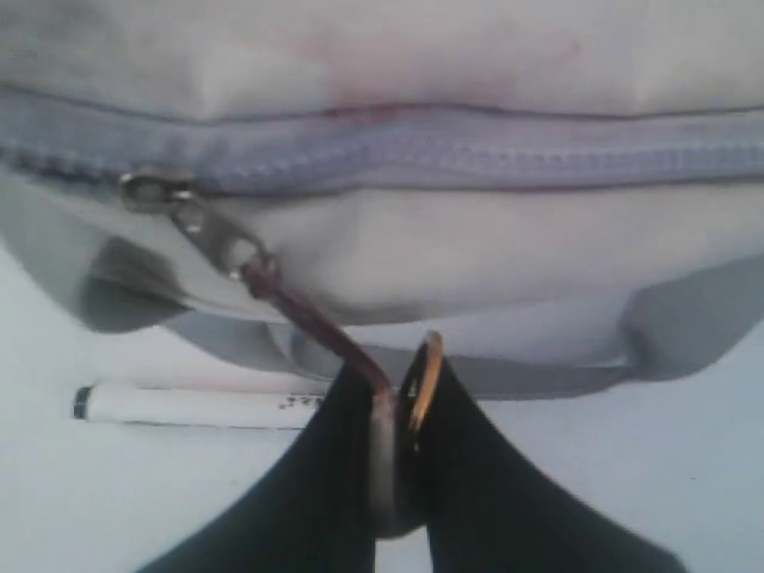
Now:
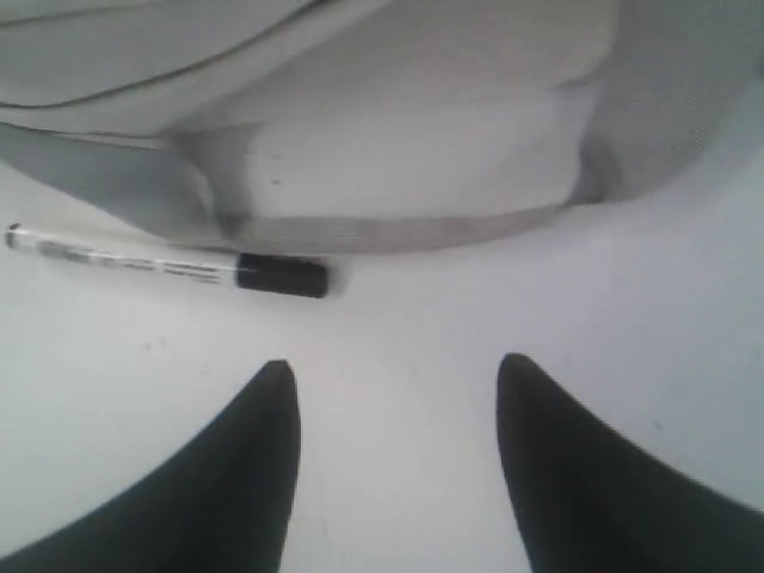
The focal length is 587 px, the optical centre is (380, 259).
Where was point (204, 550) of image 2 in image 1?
on the gripper
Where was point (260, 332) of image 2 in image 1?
hidden
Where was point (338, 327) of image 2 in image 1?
hidden
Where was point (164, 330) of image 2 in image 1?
[247, 451]
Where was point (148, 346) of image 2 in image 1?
[230, 469]
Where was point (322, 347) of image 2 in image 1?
hidden
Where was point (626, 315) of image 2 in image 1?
[675, 393]
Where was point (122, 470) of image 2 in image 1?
out of view
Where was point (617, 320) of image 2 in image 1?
[669, 397]
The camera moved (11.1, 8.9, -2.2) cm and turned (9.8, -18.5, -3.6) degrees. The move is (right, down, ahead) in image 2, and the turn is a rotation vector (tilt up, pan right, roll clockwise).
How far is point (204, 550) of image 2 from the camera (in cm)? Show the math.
Same point in image 1: it moves with the camera, so can't triangulate
Estimated depth ≈ 6.7 cm
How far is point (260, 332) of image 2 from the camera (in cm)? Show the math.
Same point in image 1: hidden, so can't triangulate
Estimated depth ≈ 24.8 cm
